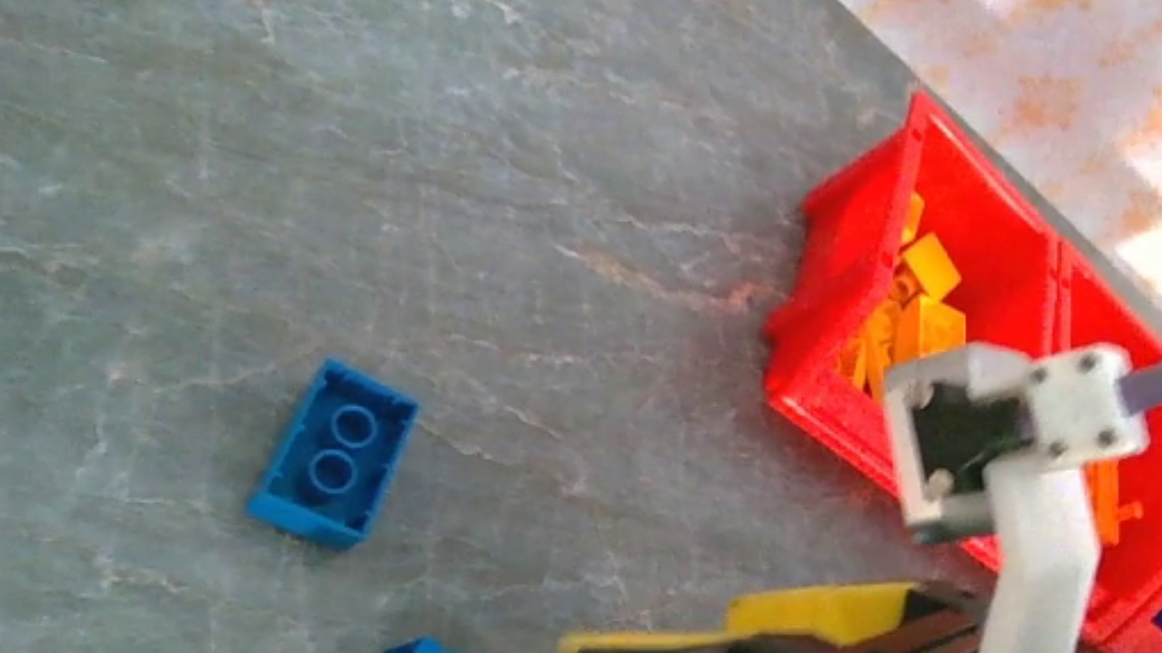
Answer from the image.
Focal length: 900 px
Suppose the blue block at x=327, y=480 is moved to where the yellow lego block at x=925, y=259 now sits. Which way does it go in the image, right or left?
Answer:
Right
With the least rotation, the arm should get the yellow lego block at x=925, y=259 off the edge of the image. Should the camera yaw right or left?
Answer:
Left
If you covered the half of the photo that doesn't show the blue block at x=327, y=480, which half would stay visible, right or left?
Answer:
Left
